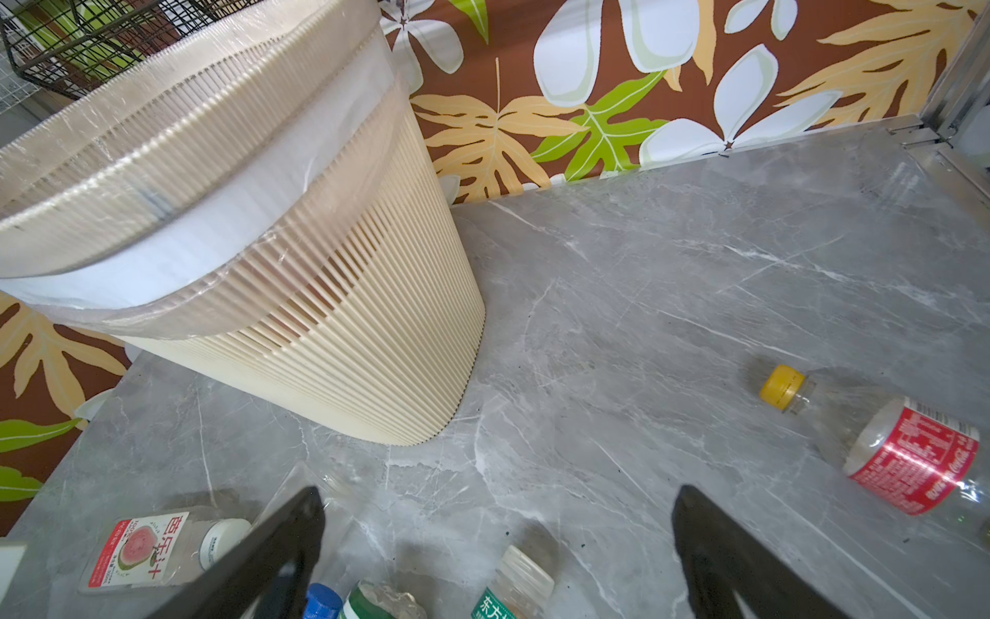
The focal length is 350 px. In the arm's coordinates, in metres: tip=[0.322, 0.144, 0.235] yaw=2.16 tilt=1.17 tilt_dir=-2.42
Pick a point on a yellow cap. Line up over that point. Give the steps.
Yellow cap: pixel (785, 381)
Going straight down, the gripper lands at: (585, 577)
Error right in the picture ≈ 0.165 m
Error up in the picture ≈ 0.104 m
Picture right, in the arm's axes = (cos(yaw), sin(yaw)) = (cos(2.16), sin(2.16)) = (-0.556, 0.831)
Picture up, in the arm's axes = (-sin(yaw), cos(yaw)) = (-0.831, -0.556)
Move = error right · picture right + error up · picture up = 0.165 · (-0.556, 0.831) + 0.104 · (-0.831, -0.556) = (-0.178, 0.079) m
New position = tip + move = (0.322, 0.144) + (-0.178, 0.079) = (0.144, 0.223) m
Length of the move = √((-0.178)² + 0.079²) = 0.195 m
Lined up to begin with (within 0.02 m)? 0.195 ≥ 0.02, so no
